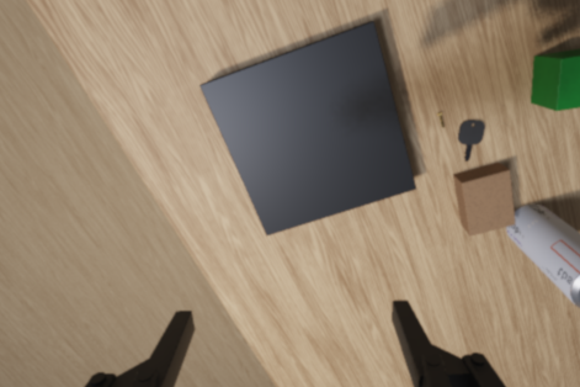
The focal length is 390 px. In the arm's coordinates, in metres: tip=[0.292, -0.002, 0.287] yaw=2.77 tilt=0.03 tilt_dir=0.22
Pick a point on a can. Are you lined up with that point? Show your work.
Can: at (569, 259)
Where the gripper would land: (303, 148)
Gap right in the image ~ 0.246 m
Gap up in the image ~ -0.093 m
Image right, in the arm's axes = (cos(yaw), sin(yaw)) = (cos(2.77), sin(2.77)) = (-0.932, 0.363)
Image up, in the arm's axes = (-sin(yaw), cos(yaw)) = (-0.363, -0.932)
Move = gap right * image right + gap up * image up = 0.246 * (-0.932, 0.363) + (-0.093) * (-0.363, -0.932) = (-0.196, 0.176) m
Target = tip + move = (0.292, -0.002) + (-0.196, 0.176) = (0.096, 0.174) m
Length of the move = sqrt((-0.196)**2 + 0.176**2) = 0.263 m
Lined up (within 0.02 m)? 0.263 >= 0.02, so no
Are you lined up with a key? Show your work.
Key: at (471, 134)
Where the gripper would land: (303, 148)
Gap right in the image ~ 0.182 m
Gap up in the image ~ 0.000 m
Image right, in the arm's axes = (cos(yaw), sin(yaw)) = (cos(2.77), sin(2.77)) = (-0.932, 0.363)
Image up, in the arm's axes = (-sin(yaw), cos(yaw)) = (-0.363, -0.932)
Move = gap right * image right + gap up * image up = 0.182 * (-0.932, 0.363) + 0.000 * (-0.363, -0.932) = (-0.170, 0.066) m
Target = tip + move = (0.292, -0.002) + (-0.170, 0.066) = (0.122, 0.064) m
Length of the move = sqrt((-0.170)**2 + 0.066**2) = 0.182 m
Lined up (within 0.02 m)? 0.182 >= 0.02, so no
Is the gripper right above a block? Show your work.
Block: at (571, 79)
Where the gripper would land: (303, 148)
Gap right in the image ~ 0.251 m
Gap up in the image ~ 0.061 m
Image right, in the arm's axes = (cos(yaw), sin(yaw)) = (cos(2.77), sin(2.77)) = (-0.932, 0.363)
Image up, in the arm's axes = (-sin(yaw), cos(yaw)) = (-0.363, -0.932)
Move = gap right * image right + gap up * image up = 0.251 * (-0.932, 0.363) + 0.061 * (-0.363, -0.932) = (-0.256, 0.034) m
Target = tip + move = (0.292, -0.002) + (-0.256, 0.034) = (0.036, 0.032) m
Length of the move = sqrt((-0.256)**2 + 0.034**2) = 0.258 m
Lined up (within 0.02 m)? 0.258 >= 0.02, so no
